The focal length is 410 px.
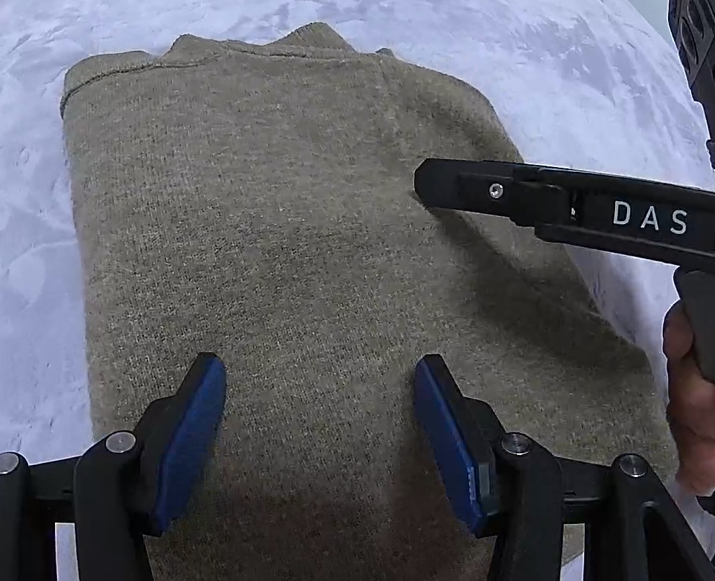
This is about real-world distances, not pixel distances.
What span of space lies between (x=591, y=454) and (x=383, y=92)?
0.596ft

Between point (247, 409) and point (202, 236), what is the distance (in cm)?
5.7

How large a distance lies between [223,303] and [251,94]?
0.322 feet

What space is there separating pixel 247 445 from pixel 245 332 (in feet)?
0.113

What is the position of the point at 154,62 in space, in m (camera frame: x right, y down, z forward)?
(-0.095, -0.107, 0.158)

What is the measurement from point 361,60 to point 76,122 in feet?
0.459

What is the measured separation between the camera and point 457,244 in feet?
0.515

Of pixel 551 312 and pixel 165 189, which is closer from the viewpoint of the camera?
pixel 165 189

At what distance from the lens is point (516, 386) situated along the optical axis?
0.459 ft

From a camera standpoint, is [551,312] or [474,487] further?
[551,312]

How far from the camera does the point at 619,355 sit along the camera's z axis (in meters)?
0.156

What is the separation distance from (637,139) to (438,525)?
1.131 ft

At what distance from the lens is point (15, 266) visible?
13.3 cm

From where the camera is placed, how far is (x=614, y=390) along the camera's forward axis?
148 mm

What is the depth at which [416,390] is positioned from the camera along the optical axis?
0.396ft

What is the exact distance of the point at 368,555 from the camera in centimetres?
10.9

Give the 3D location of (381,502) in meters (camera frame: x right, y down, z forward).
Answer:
(0.009, 0.065, 0.116)

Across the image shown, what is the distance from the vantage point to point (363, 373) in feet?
0.420

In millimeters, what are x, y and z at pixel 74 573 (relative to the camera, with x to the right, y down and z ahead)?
(-100, 109, 99)

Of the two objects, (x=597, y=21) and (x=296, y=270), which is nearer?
(x=296, y=270)

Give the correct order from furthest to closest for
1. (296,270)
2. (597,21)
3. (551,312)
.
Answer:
(597,21) → (551,312) → (296,270)

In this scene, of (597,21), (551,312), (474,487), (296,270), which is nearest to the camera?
(474,487)

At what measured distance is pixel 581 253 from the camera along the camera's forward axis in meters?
0.210
